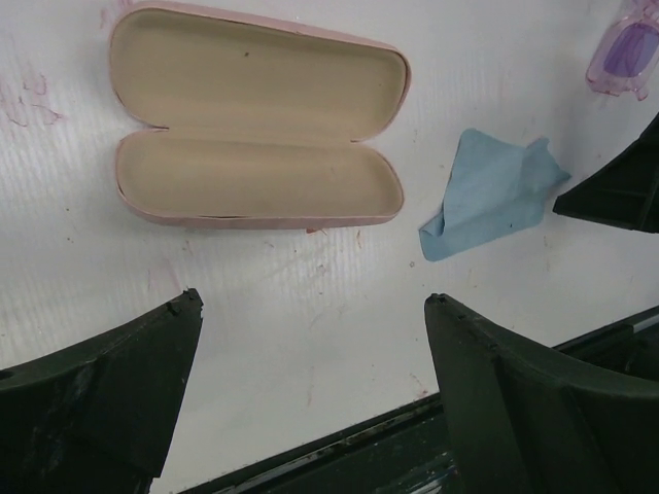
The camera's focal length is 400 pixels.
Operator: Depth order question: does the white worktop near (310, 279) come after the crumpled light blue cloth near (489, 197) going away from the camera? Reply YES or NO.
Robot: NO.
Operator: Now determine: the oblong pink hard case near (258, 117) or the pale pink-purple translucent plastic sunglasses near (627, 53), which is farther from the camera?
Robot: pale pink-purple translucent plastic sunglasses
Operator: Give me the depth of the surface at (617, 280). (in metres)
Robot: 0.426
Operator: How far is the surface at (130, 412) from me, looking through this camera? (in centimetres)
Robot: 9.6
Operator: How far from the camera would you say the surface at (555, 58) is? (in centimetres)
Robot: 33.6
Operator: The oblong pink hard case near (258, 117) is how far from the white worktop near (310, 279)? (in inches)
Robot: 4.2
